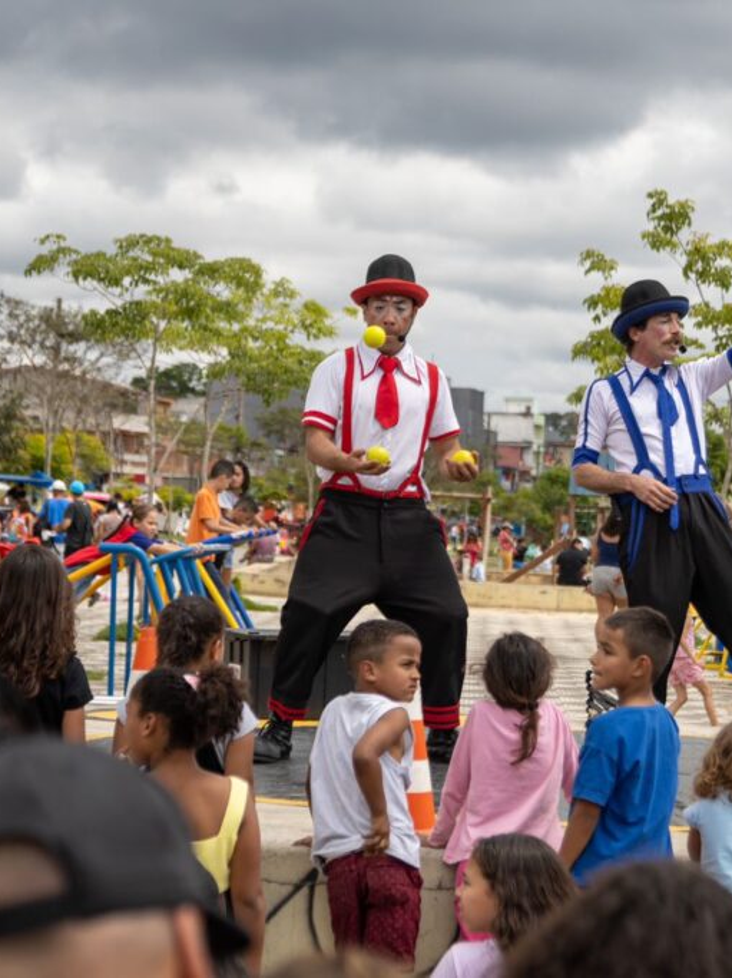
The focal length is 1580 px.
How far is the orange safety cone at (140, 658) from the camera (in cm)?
564.1
